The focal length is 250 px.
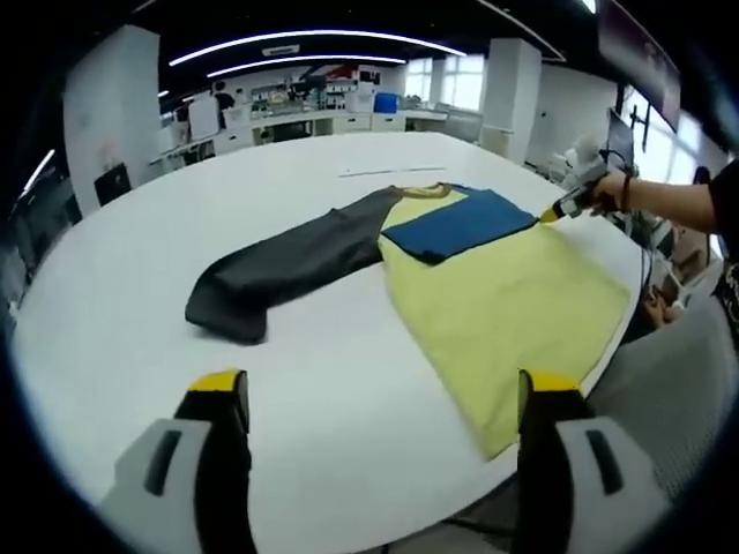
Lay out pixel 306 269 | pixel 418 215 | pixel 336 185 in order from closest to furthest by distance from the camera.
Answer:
pixel 306 269 < pixel 418 215 < pixel 336 185

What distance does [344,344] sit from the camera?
0.204 metres

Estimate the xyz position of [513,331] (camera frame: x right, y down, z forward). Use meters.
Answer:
(0.134, 0.061, 0.214)

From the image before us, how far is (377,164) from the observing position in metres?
0.603

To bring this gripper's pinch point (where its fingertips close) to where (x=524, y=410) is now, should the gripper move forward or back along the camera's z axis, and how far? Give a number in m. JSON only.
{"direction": "back", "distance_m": 0.050}

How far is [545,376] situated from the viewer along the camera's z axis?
0.275 feet

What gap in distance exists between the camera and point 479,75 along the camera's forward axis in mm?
3918

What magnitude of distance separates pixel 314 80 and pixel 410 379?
21.758ft

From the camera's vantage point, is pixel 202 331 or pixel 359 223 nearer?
pixel 202 331

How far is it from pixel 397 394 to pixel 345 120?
2.515 meters

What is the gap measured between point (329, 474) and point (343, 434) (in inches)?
1.33

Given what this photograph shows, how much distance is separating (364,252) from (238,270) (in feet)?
0.524

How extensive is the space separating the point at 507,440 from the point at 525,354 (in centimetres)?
8.8

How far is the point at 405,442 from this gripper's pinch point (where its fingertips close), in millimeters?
75

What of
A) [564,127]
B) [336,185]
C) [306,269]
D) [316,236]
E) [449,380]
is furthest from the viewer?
[564,127]

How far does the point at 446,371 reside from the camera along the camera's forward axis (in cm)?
18.6

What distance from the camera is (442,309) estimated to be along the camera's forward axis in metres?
0.236

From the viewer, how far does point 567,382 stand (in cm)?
7.5

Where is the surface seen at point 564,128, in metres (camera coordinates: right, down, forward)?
(3.578, -2.774, 3.081)

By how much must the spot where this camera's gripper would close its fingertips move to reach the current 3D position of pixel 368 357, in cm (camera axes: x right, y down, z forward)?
(-0.7, 2.2, 7.1)

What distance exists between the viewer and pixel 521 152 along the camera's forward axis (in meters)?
3.682

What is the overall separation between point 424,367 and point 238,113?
2.527 m

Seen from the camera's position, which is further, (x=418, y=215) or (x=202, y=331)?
(x=418, y=215)

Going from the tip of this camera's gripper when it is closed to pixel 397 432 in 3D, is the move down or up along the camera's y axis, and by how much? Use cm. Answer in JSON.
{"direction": "down", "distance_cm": 6.5}

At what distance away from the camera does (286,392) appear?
16.3 cm

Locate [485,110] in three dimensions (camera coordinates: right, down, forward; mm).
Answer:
(2054, -3140, 3655)
